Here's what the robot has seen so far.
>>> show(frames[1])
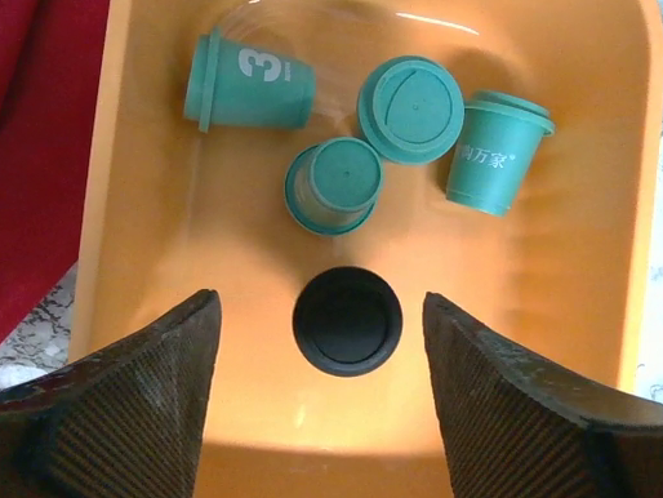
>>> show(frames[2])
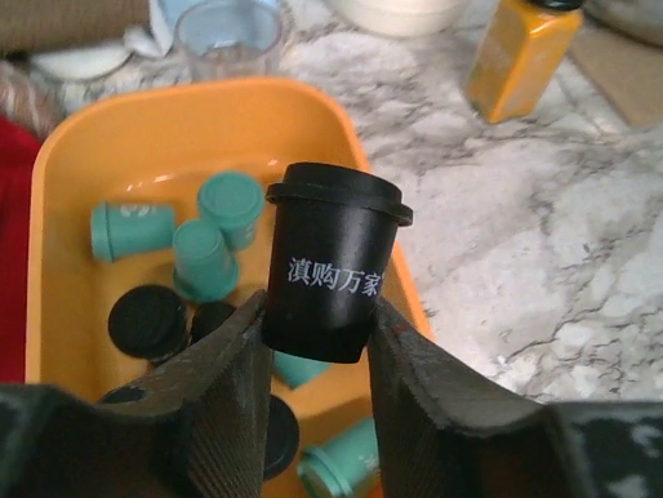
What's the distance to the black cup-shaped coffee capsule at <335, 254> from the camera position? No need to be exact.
Around 4 in.
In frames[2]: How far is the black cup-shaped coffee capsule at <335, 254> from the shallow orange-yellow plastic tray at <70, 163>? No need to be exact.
approx 8 in
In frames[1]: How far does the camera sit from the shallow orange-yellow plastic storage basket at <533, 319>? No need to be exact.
Around 8 in.
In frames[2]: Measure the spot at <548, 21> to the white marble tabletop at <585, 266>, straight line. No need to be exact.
Somewhere around 6 in.
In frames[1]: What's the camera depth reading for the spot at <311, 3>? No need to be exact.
The depth is 8 in.
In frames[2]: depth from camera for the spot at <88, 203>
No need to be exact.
Roughly 11 in from the viewpoint.
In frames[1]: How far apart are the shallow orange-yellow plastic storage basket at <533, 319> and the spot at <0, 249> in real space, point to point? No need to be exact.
Somewhere around 8 in.
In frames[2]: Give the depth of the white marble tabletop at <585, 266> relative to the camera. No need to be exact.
12 in from the camera.
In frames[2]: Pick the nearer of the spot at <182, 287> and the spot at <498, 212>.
Closer: the spot at <182, 287>
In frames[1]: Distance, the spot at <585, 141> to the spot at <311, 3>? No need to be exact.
Straight line: 5 in.
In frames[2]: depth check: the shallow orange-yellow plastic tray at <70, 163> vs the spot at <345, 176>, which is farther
The shallow orange-yellow plastic tray at <70, 163> is the farther one.
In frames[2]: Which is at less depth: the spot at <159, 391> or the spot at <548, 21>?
That's the spot at <159, 391>.
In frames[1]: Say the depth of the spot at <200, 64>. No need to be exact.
About 6 in from the camera.
